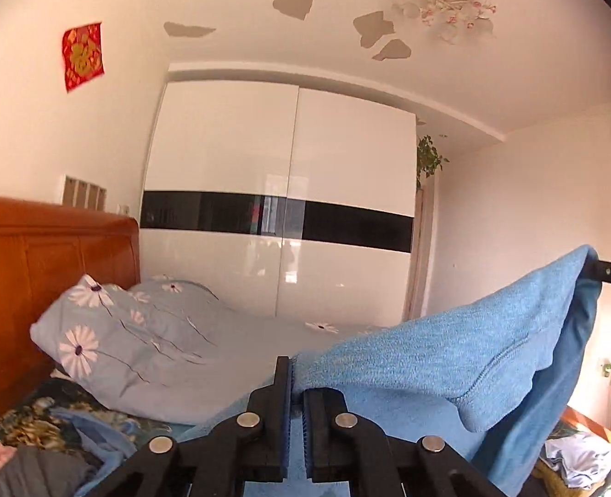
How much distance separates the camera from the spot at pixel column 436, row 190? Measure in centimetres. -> ~367 cm.
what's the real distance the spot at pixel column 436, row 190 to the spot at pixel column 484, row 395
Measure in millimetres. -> ~4097 mm.
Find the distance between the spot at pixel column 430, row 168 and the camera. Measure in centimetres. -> ~238 cm.
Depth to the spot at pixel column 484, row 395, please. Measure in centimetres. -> ~9 cm.
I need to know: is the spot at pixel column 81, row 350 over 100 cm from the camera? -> No.
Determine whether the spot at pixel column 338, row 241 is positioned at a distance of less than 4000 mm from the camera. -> Yes.
